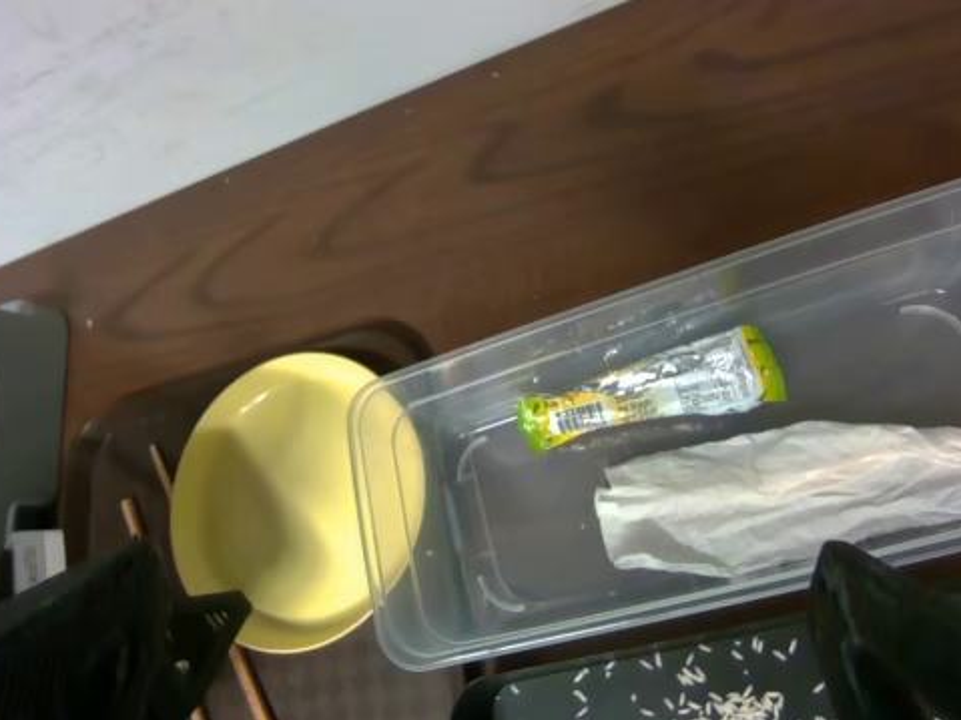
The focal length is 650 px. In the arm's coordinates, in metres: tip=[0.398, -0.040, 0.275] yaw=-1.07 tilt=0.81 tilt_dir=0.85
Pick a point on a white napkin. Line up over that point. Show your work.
White napkin: at (729, 508)
Where the gripper would land: (659, 583)
Error right in the picture ≈ 0.039 m
Error up in the picture ≈ 0.036 m
Picture right, in the arm's axes = (cos(yaw), sin(yaw)) = (cos(-1.07), sin(-1.07)) = (0.480, -0.877)
Picture up, in the arm's axes = (-sin(yaw), cos(yaw)) = (0.877, 0.480)
Move = error right · picture right + error up · picture up = 0.039 · (0.480, -0.877) + 0.036 · (0.877, 0.480) = (0.050, -0.017) m
New position = tip + move = (0.398, -0.040) + (0.050, -0.017) = (0.448, -0.057) m
Distance to move = √(0.050² + (-0.017)²) = 0.053 m
Already lined up (within 0.02 m)? 0.053 ≥ 0.02, so no
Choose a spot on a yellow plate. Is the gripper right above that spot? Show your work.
Yellow plate: at (265, 494)
Where the gripper would land: (659, 583)
Error right in the picture ≈ -0.254 m
Error up in the picture ≈ 0.053 m
Picture right, in the arm's axes = (cos(yaw), sin(yaw)) = (cos(-1.07), sin(-1.07)) = (0.480, -0.877)
Picture up, in the arm's axes = (-sin(yaw), cos(yaw)) = (0.877, 0.480)
Move = error right · picture right + error up · picture up = -0.254 · (0.480, -0.877) + 0.053 · (0.877, 0.480) = (-0.075, 0.248) m
New position = tip + move = (0.398, -0.040) + (-0.075, 0.248) = (0.323, 0.208) m
Distance to move = √((-0.075)² + 0.248²) = 0.259 m
Lined up (within 0.02 m)? 0.259 ≥ 0.02, so no
